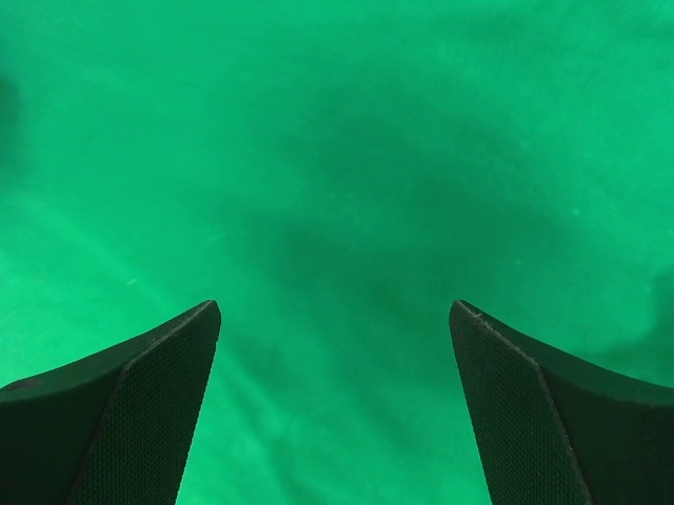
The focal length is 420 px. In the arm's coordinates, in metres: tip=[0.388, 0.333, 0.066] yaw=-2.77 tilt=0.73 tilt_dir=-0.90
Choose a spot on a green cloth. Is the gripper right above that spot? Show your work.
Green cloth: at (333, 168)
Where the gripper would land: (360, 280)
Gap right in the image ≈ -0.012 m
Gap up in the image ≈ 0.051 m
Image right, in the arm's axes = (cos(yaw), sin(yaw)) = (cos(-2.77), sin(-2.77)) = (-0.932, -0.363)
Image up, in the arm's axes = (-sin(yaw), cos(yaw)) = (0.363, -0.932)
Move = gap right × image right + gap up × image up = -0.012 × (-0.932, -0.363) + 0.051 × (0.363, -0.932) = (0.030, -0.043) m
Target = tip + move = (0.388, 0.333) + (0.030, -0.043) = (0.418, 0.290) m
Distance to move = √(0.030² + (-0.043)²) = 0.052 m
Lined up (within 0.02 m)? 0.052 ≥ 0.02, so no
